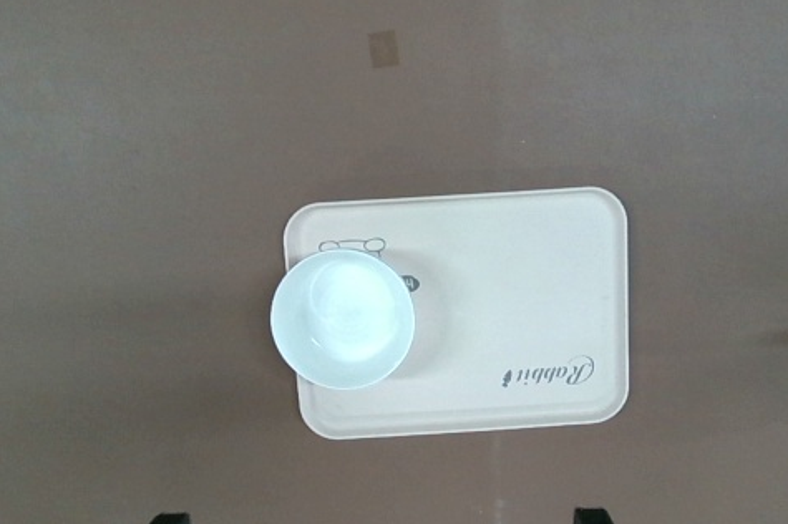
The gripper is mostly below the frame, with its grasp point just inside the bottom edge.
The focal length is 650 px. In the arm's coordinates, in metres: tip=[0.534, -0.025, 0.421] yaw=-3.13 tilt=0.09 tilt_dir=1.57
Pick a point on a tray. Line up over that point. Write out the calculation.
Tray: at (530, 297)
Spot straight below the gripper: (415, 264)
Gap right in the picture ≈ 0.104 m
Gap up in the picture ≈ -0.033 m
Picture right, in the arm's axes = (cos(yaw), sin(yaw)) = (cos(-3.13), sin(-3.13)) = (-1.000, -0.012)
Picture up, in the arm's axes = (-sin(yaw), cos(yaw)) = (0.012, -1.000)
Move = gap right × picture right + gap up × picture up = 0.104 × (-1.000, -0.012) + (-0.033) × (0.012, -1.000) = (-0.104, 0.032) m
Target = tip + move = (0.534, -0.025) + (-0.104, 0.032) = (0.430, 0.007) m
Distance to move = √((-0.104)² + 0.032²) = 0.109 m
Already lined up (within 0.02 m)? 0.109 ≥ 0.02, so no
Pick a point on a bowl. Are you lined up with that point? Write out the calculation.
Bowl: at (342, 319)
Spot straight below the gripper: (415, 264)
Gap right in the picture ≈ -0.067 m
Gap up in the picture ≈ -0.045 m
Picture right, in the arm's axes = (cos(yaw), sin(yaw)) = (cos(-3.13), sin(-3.13)) = (-1.000, -0.012)
Picture up, in the arm's axes = (-sin(yaw), cos(yaw)) = (0.012, -1.000)
Move = gap right × picture right + gap up × picture up = -0.067 × (-1.000, -0.012) + (-0.045) × (0.012, -1.000) = (0.066, 0.046) m
Target = tip + move = (0.534, -0.025) + (0.066, 0.046) = (0.600, 0.021) m
Distance to move = √(0.066² + 0.046²) = 0.080 m
Lined up (within 0.02 m)? 0.080 ≥ 0.02, so no
